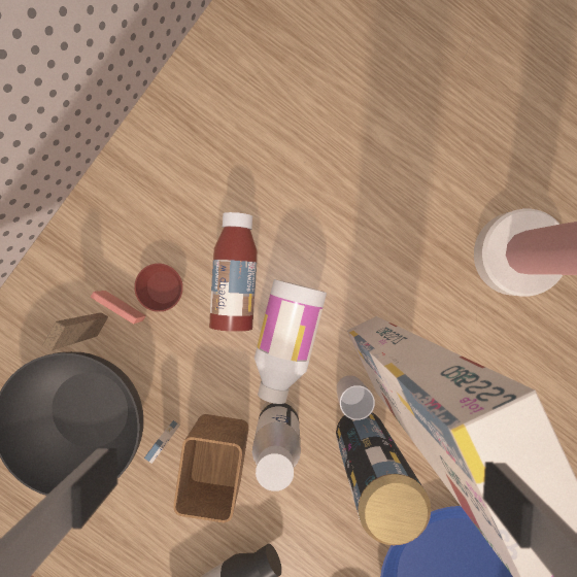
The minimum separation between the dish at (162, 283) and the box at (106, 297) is 0.5in.
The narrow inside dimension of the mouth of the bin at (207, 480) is 2.1in.
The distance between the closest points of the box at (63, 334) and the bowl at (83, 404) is 0.3in.
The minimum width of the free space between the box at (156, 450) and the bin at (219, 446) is 0.7in.
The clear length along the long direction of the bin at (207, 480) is 2.9in.
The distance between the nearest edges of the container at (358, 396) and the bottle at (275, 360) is 1.6in.
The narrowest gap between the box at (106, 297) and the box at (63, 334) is 0.6in.
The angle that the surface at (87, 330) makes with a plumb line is 0°.
